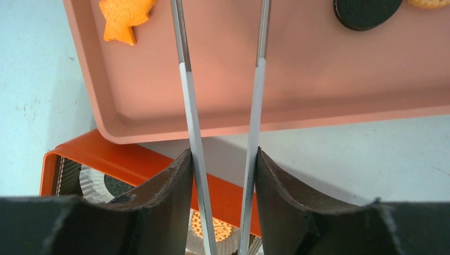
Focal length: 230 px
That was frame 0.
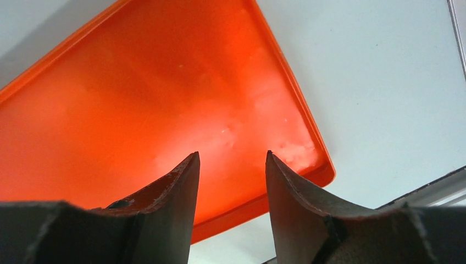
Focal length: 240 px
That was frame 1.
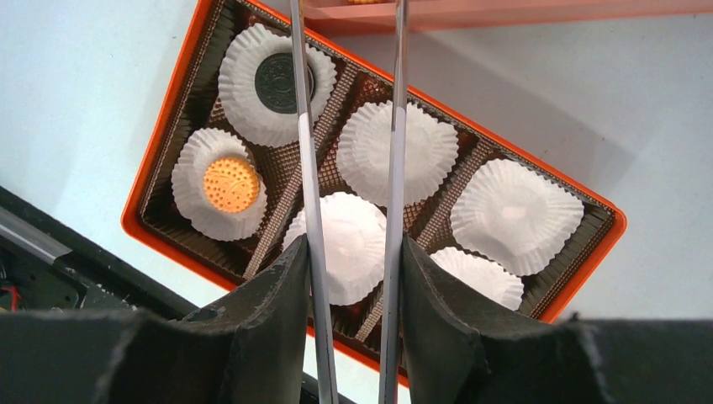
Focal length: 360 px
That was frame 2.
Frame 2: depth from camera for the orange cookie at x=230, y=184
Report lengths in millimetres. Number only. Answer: 304
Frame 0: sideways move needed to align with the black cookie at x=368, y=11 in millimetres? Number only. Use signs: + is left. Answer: -108
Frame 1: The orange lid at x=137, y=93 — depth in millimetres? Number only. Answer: 163
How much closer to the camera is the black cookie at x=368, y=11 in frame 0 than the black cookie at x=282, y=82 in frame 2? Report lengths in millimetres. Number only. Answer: 110
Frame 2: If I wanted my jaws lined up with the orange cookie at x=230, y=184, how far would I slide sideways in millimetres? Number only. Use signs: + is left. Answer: 106
